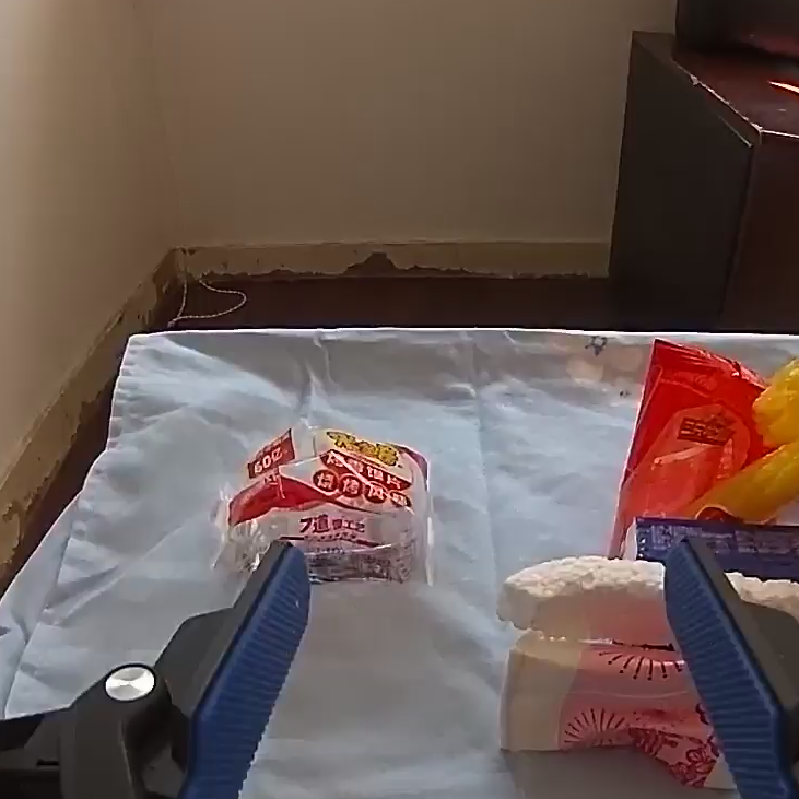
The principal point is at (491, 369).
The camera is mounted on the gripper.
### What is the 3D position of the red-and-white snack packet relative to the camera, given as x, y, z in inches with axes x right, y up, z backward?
(-2.2, -1.8, -9.1)

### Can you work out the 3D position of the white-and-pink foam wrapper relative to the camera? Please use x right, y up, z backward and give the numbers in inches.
(1.1, -3.0, -6.6)

